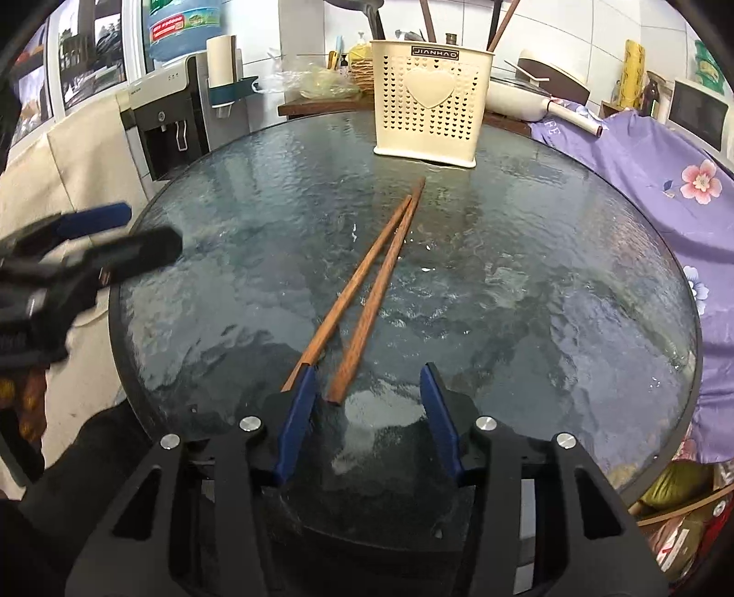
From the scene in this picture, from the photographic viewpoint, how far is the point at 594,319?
153 mm

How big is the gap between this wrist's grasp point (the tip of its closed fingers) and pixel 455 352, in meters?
0.049

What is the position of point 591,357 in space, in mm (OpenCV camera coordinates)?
(143, 38, 133)

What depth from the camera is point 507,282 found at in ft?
0.586

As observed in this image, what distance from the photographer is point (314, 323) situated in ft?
0.511

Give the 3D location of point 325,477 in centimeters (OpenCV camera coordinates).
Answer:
(-1.7, 7.6, 10.0)

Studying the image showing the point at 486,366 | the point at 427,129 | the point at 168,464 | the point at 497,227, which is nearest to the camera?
the point at 168,464

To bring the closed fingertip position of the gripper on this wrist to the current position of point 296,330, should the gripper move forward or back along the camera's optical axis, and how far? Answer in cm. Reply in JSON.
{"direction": "forward", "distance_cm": 2.4}

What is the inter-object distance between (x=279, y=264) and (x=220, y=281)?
0.045 m

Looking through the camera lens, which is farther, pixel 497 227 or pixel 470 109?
pixel 470 109

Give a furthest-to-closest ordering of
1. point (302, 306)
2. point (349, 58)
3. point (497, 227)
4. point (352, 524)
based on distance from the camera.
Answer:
point (349, 58) → point (497, 227) → point (302, 306) → point (352, 524)

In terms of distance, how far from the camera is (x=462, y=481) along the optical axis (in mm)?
62

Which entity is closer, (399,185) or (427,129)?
(399,185)

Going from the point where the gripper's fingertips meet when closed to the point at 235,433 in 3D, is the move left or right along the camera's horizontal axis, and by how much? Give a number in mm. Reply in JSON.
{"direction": "left", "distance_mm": 39}

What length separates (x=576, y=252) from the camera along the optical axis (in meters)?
0.206

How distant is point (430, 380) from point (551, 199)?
1.011 feet

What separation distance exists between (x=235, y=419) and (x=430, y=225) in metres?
0.197

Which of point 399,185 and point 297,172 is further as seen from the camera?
point 297,172

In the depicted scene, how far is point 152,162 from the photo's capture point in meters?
0.726

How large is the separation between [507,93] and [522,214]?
652 millimetres

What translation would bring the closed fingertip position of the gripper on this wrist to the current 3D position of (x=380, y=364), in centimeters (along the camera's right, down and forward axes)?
(0.6, -0.3, 0.9)

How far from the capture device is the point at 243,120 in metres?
0.823

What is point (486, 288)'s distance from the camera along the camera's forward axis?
0.174 m

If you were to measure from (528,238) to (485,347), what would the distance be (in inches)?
5.27

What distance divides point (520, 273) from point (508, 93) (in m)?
0.752

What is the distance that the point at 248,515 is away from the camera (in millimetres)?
43

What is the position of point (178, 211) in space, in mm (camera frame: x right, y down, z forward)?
(-216, -97, 262)
